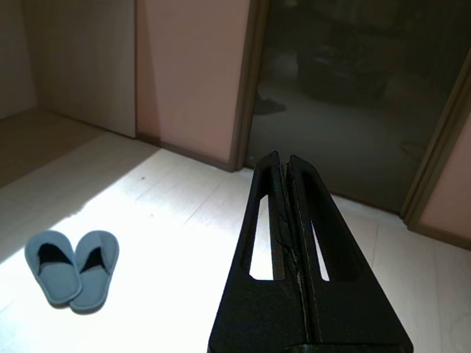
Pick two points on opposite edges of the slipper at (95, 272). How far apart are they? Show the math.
Physical size: about 8.8 cm
Opposite edges: (78, 268), (111, 276)
Size in the image = sqrt((111 - 78)^2 + (276 - 268)^2) = 34 px
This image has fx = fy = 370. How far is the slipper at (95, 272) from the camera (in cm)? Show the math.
Distance from the camera = focal length * physical size / size in the image = 370 * 8.8 / 34 = 95.8 cm
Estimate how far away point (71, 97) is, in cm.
161.2
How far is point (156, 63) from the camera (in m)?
1.418
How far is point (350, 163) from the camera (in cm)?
138.9
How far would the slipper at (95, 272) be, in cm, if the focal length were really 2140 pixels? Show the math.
Distance from the camera = focal length * physical size / size in the image = 2140 * 8.8 / 34 = 553.9 cm
